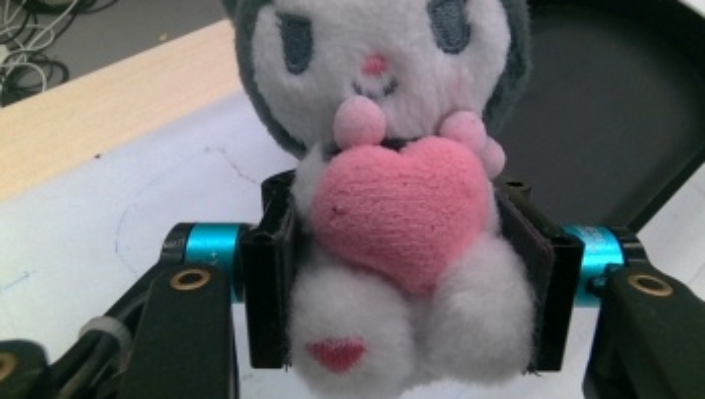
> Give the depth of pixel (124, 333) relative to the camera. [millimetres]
Depth: 68 millimetres.
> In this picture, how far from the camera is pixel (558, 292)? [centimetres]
Close to 7.4 centimetres.
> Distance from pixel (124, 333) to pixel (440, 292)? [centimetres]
roughly 4.9 centimetres
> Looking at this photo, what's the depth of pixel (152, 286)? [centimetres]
It's 6.9 centimetres away.
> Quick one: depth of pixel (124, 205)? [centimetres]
22.8 centimetres or so.
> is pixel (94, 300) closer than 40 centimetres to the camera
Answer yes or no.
Yes.
